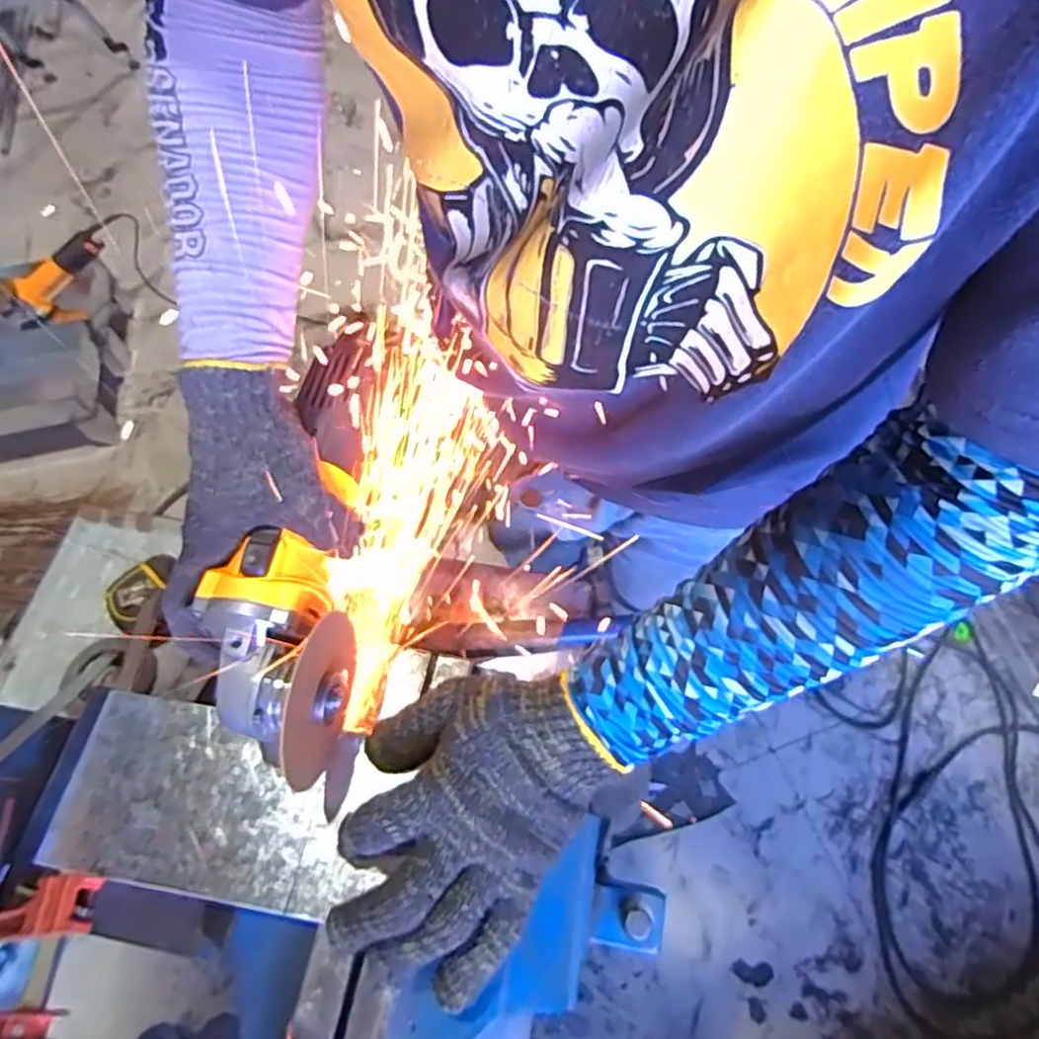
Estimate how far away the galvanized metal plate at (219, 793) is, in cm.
40.3
